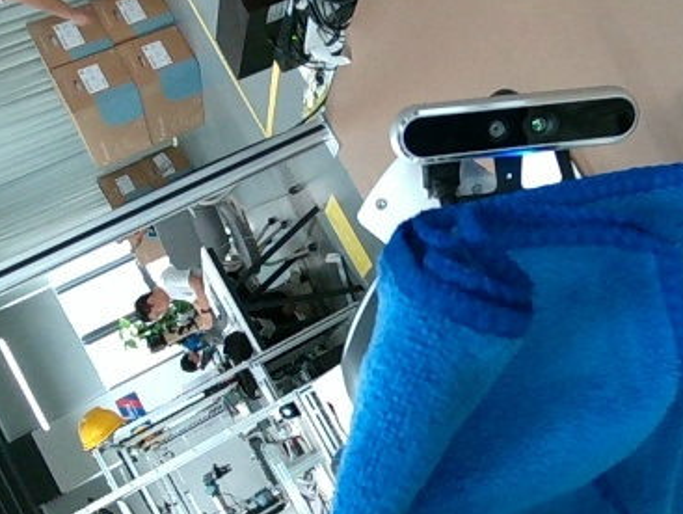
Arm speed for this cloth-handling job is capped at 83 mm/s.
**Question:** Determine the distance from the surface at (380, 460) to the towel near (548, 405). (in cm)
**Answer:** I'd say 4.0 cm.

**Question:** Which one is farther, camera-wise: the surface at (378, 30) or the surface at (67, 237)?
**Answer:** The farther one is the surface at (67, 237).

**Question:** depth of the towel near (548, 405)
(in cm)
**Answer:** Its depth is about 14.3 cm.

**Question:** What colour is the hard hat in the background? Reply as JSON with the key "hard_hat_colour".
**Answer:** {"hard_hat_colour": "yellow"}

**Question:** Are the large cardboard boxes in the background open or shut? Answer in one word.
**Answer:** Shut

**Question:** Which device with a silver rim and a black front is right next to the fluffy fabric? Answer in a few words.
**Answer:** A bar-shaped camera

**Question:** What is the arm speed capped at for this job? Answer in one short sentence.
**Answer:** The arm speed is capped at 83 mm/s.

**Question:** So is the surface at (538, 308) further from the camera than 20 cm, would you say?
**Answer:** No.

